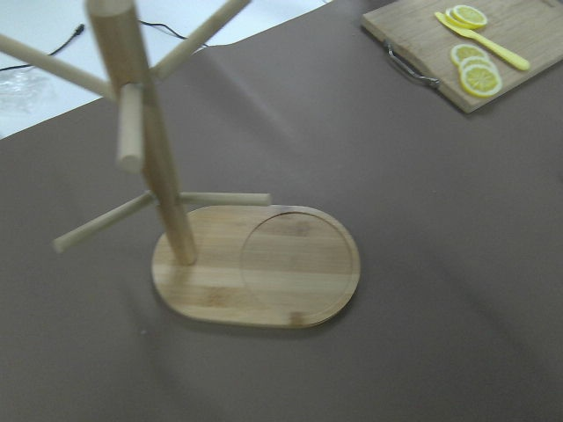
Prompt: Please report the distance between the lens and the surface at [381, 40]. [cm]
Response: 64.1

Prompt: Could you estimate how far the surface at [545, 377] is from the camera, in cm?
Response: 39.3

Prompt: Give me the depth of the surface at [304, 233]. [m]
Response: 0.456

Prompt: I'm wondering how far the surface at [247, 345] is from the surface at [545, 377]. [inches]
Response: 11.4

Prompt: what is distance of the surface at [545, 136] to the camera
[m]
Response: 0.559

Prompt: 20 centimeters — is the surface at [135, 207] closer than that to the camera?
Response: No

